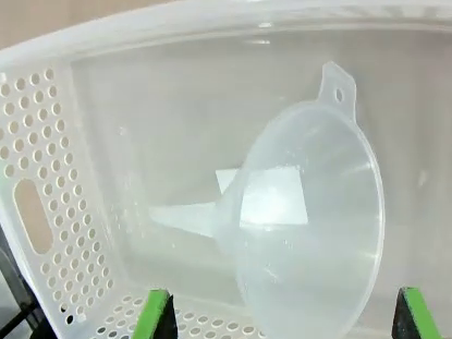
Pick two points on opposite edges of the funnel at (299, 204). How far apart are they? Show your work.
Real size: about 11.2 cm
Endpoints: (250, 146), (372, 290)
Size in pixels = sqrt((372 - 250)^2 + (290 - 146)^2) = 189 px
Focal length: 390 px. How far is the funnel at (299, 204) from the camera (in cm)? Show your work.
Depth = focal length * real size / size in pixels = 390 * 11.2 / 189 = 23.1 cm
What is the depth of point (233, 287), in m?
0.274
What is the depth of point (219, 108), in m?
0.215
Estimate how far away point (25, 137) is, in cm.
21.3
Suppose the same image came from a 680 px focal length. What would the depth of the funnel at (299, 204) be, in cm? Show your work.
Depth = focal length * real size / size in pixels = 680 * 11.2 / 189 = 40.3 cm
